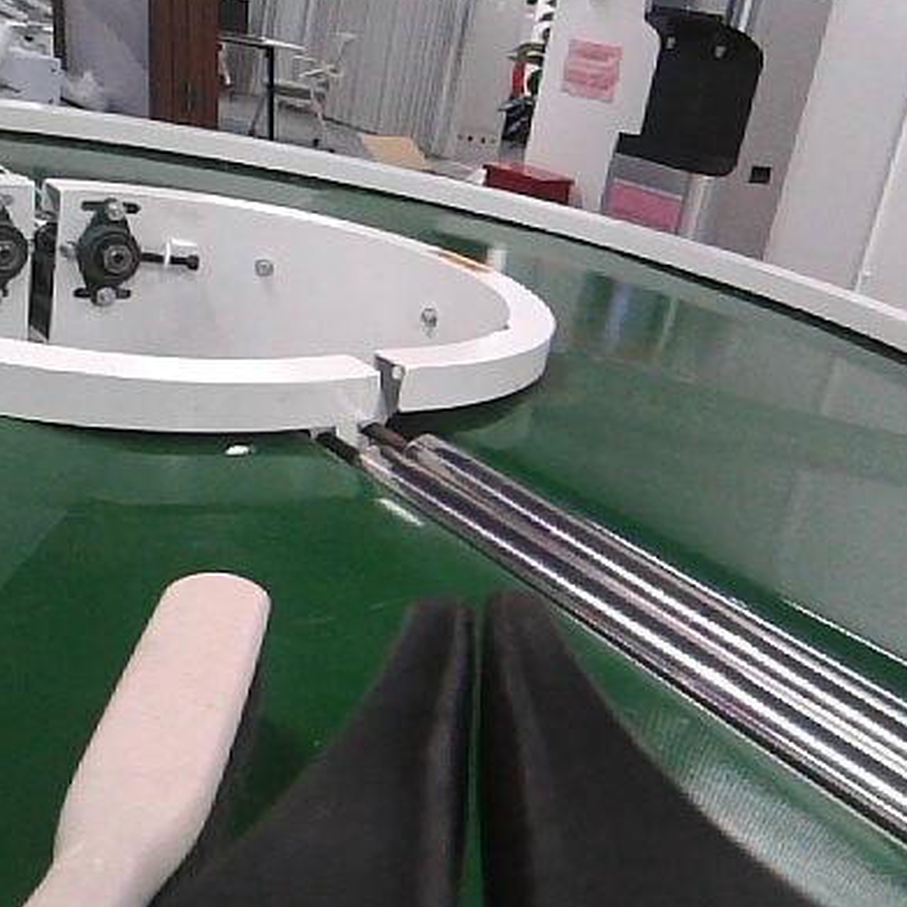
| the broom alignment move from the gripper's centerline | Left 8 cm, then down 13 cm |
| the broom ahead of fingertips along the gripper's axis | 16 cm |
